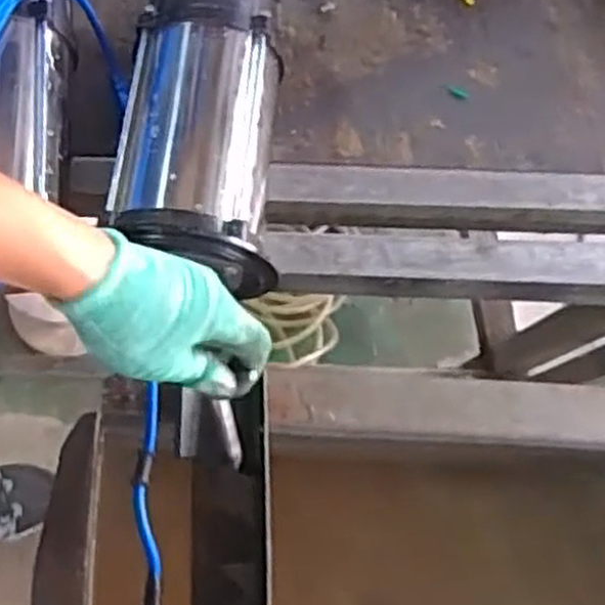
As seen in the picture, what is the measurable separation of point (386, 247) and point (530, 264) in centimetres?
11.6

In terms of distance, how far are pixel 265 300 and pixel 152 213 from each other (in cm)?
90.8

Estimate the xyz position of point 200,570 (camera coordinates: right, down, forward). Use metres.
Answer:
(-0.077, 0.180, 0.584)

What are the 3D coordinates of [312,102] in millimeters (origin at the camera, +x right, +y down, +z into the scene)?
(9, -185, 715)

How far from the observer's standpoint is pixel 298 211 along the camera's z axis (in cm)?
70.4

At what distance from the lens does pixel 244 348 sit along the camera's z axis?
500 millimetres

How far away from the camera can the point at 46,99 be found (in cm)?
55.0

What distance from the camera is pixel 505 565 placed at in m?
0.81

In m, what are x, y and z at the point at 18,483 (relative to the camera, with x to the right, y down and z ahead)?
(-0.454, 0.285, 1.251)

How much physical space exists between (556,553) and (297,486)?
0.740 ft

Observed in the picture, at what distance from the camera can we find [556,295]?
0.72m

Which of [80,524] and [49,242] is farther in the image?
[80,524]

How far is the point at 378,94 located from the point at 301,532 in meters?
0.42

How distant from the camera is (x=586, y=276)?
703mm

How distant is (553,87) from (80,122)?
0.44 m

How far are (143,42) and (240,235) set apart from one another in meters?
0.19

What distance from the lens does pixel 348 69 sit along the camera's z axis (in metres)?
0.73

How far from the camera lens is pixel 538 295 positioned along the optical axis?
0.73m

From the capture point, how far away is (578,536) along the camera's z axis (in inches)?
31.66
